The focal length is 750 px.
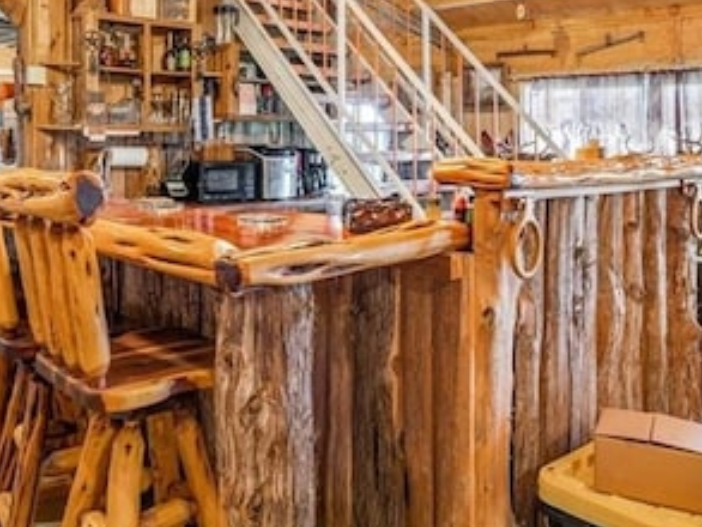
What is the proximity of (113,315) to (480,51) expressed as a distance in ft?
28.9

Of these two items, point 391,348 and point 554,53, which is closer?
point 391,348

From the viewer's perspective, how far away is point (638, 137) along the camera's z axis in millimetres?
9194

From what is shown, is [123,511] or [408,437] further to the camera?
[408,437]

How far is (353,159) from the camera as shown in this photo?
566 cm

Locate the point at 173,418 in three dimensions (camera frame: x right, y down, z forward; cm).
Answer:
(-50, 43, 217)

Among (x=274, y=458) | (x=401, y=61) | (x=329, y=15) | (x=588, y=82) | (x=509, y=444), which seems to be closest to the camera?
(x=274, y=458)

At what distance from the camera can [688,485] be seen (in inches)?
81.7

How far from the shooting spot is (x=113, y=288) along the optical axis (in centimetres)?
310

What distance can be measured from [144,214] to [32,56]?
11.4ft

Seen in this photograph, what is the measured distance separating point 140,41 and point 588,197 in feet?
15.1

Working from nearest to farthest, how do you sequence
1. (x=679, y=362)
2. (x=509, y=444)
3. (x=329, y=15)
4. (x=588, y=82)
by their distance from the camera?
(x=509, y=444), (x=679, y=362), (x=329, y=15), (x=588, y=82)

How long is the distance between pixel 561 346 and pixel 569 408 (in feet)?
0.71

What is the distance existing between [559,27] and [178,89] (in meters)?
5.58

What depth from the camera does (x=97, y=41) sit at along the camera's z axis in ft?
18.5

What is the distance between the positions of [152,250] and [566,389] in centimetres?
143

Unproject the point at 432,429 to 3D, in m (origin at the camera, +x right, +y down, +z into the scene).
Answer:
(0.23, 0.48, 2.29)

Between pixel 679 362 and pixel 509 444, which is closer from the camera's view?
pixel 509 444

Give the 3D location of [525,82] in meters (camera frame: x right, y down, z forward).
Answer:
(2.38, -2.49, 10.15)

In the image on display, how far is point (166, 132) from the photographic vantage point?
626 centimetres

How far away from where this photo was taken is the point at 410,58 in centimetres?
1015

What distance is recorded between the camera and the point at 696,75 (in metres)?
8.65

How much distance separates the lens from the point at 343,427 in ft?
8.24
